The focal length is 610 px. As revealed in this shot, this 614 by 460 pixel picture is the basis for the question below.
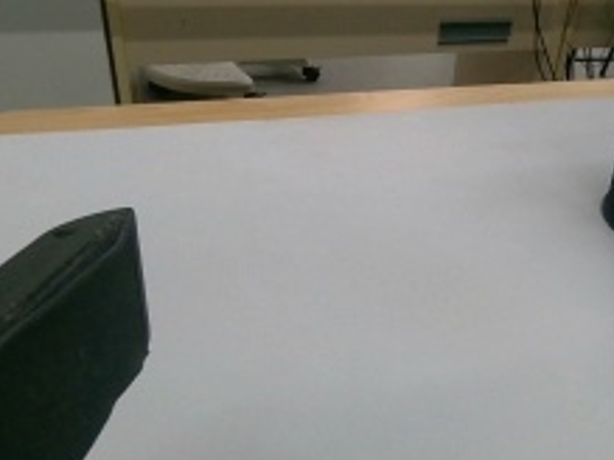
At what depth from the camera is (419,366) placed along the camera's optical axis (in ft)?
0.773

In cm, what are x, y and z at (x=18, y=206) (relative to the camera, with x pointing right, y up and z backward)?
(-14.9, 1.3, -33.0)

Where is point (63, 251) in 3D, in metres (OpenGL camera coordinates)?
(-0.031, -0.003, -0.080)

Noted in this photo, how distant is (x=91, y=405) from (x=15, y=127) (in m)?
0.438

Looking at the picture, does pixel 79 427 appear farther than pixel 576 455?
No

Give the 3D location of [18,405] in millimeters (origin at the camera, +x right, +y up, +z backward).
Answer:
(-29, -18, -66)

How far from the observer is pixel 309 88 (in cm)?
216.1

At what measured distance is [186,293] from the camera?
10.71 inches

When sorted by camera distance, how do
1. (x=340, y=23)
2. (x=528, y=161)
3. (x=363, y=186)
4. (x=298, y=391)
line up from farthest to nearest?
(x=340, y=23)
(x=528, y=161)
(x=363, y=186)
(x=298, y=391)

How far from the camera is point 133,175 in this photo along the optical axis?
36.0cm

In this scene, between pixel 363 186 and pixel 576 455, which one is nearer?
pixel 576 455

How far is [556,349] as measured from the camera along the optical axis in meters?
0.243

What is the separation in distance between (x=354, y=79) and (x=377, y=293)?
2.062 meters

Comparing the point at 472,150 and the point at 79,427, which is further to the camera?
the point at 472,150

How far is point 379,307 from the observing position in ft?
0.870

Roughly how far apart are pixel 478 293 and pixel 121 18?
4.199 feet

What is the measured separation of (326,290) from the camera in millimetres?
275

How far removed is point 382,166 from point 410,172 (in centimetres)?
1.8

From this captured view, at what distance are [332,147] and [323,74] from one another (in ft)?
6.289

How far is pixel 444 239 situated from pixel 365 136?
5.19 inches

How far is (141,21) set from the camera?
1.363 metres

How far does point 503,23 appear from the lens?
1543 millimetres

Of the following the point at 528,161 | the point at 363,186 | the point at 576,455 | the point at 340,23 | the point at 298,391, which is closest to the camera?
the point at 576,455
